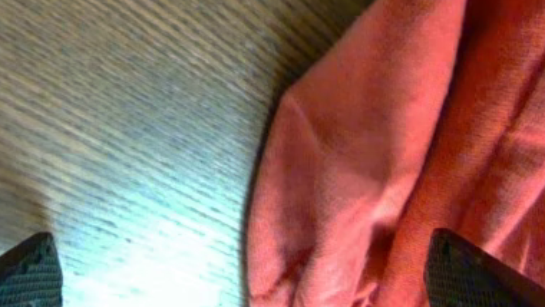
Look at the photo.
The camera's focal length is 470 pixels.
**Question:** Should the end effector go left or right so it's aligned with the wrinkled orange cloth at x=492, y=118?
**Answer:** right

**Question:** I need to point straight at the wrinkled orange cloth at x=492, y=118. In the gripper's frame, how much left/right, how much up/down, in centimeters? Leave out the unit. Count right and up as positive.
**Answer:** (5.0, 2.6)

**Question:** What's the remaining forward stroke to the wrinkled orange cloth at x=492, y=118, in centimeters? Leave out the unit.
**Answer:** 1.1

